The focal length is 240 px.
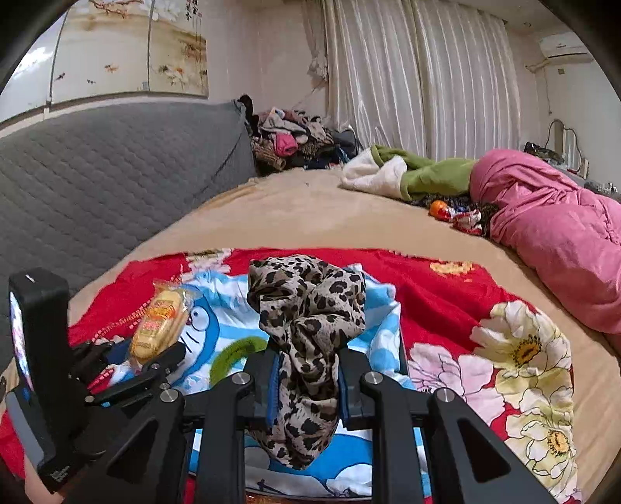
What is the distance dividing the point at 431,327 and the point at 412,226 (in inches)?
14.89

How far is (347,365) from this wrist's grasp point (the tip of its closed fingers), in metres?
0.046

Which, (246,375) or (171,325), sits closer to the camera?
(246,375)

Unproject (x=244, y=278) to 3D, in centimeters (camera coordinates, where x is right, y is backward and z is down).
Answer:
(-9.0, -32.7, 1.1)

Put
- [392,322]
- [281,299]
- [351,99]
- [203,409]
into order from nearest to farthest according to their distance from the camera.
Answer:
[203,409] < [281,299] < [392,322] < [351,99]

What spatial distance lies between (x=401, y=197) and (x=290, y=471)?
0.809m

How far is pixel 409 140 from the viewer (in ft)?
6.312

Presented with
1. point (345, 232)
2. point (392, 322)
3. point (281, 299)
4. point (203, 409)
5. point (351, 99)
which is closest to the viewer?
point (203, 409)

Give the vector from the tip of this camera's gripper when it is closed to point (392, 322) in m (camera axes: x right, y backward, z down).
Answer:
(0.084, -0.099, 0.016)

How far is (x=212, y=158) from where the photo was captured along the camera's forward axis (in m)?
1.097

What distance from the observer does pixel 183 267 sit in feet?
1.513

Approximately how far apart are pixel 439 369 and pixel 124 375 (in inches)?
14.01

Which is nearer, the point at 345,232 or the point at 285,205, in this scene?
the point at 345,232

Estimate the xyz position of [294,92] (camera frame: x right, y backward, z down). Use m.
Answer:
(-0.142, -1.974, -1.872)

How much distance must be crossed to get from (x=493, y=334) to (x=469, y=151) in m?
2.587

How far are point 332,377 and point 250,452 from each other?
15.3 centimetres

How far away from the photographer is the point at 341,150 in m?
1.719

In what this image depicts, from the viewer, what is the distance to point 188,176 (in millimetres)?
930

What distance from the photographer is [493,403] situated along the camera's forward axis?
0.520 ft

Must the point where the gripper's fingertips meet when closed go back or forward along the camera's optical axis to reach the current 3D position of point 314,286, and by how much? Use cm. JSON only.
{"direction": "back", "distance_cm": 2.0}

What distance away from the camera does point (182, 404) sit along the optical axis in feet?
0.197

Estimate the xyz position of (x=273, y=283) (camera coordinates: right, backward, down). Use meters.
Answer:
(-0.015, -0.103, 0.006)

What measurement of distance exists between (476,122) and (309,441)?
286.5 cm

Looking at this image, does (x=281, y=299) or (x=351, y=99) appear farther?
(x=351, y=99)

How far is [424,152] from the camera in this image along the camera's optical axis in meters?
1.964

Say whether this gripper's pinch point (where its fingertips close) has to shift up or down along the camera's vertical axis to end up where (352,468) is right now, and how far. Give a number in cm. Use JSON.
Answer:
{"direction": "down", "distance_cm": 12.4}

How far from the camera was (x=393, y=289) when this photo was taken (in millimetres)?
259
